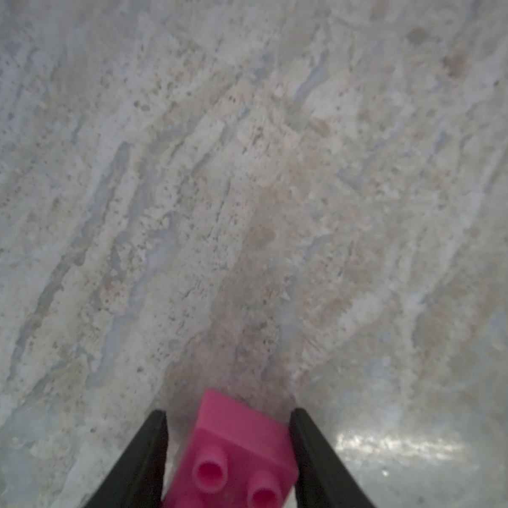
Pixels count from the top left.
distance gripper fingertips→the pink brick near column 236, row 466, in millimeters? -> 18
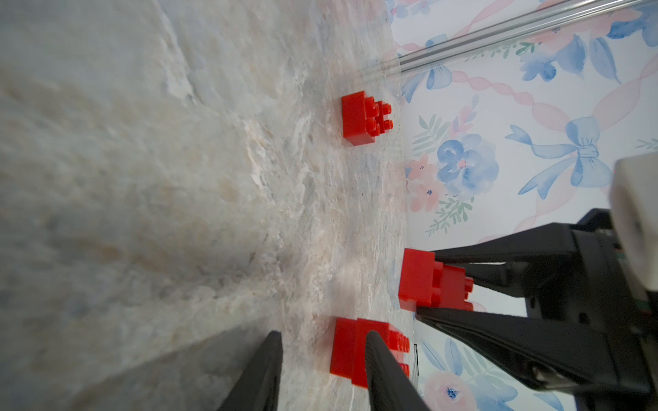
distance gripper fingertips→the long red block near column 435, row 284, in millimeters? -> 90
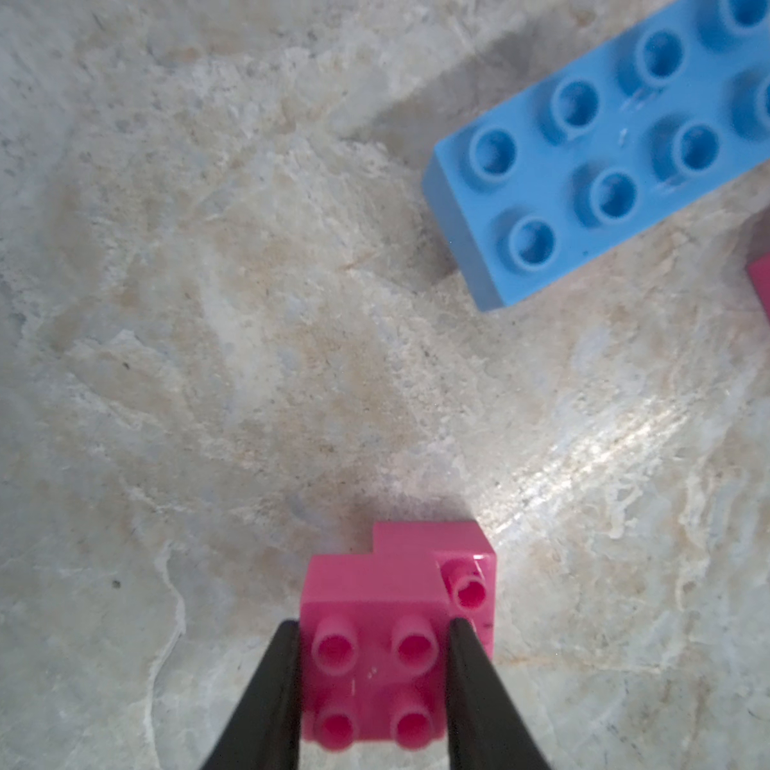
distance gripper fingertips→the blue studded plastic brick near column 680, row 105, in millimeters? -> 115
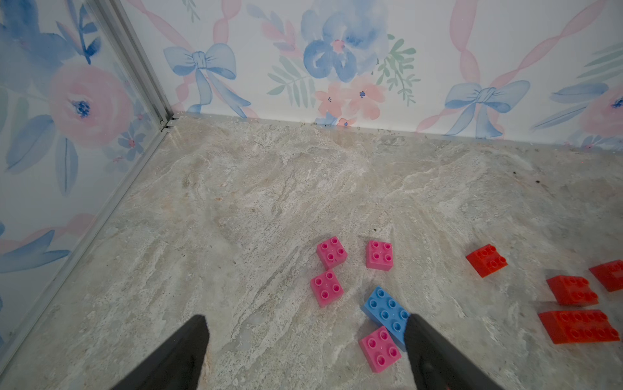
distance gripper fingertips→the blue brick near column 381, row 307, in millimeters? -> 203
